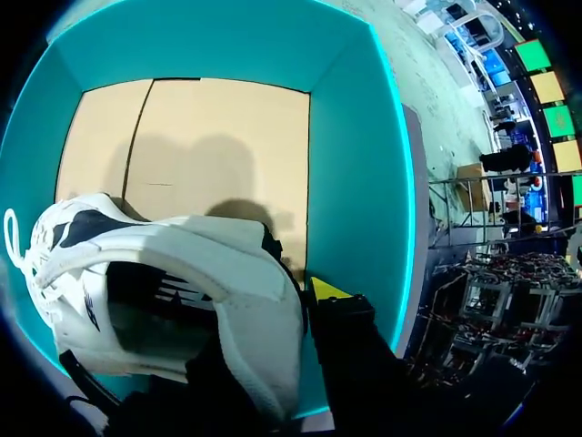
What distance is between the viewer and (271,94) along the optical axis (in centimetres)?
20.9

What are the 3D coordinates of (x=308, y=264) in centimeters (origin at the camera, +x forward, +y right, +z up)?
(20.9, 1.5, -6.1)

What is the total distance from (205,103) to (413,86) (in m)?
2.521

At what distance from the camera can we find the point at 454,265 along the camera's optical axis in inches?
69.45

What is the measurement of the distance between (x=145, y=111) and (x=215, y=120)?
0.095 metres

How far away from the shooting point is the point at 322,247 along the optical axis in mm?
183

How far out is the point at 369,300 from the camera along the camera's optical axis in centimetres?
11.3

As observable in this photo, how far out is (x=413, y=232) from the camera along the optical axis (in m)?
0.094

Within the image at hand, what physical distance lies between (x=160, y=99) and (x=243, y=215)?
0.579ft

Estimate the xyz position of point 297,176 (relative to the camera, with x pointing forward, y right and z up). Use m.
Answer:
(0.218, 0.003, 0.038)

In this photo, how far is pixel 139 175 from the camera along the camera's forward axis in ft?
0.504

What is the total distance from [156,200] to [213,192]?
0.064m

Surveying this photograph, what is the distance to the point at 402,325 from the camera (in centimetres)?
9.0

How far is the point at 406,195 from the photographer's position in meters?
0.095

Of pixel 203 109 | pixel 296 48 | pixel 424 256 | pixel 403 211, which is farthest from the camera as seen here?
pixel 424 256

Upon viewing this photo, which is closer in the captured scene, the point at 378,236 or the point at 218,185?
the point at 378,236

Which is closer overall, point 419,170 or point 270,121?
point 270,121

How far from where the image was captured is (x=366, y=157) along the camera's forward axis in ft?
0.420

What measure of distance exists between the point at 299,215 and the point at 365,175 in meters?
0.104

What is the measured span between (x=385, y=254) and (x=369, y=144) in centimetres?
7.5

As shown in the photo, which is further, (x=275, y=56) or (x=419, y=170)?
(x=419, y=170)

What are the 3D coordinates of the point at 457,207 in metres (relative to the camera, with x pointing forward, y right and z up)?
(1.810, 2.067, 0.033)

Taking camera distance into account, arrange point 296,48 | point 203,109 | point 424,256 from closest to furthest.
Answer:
point 296,48 < point 203,109 < point 424,256
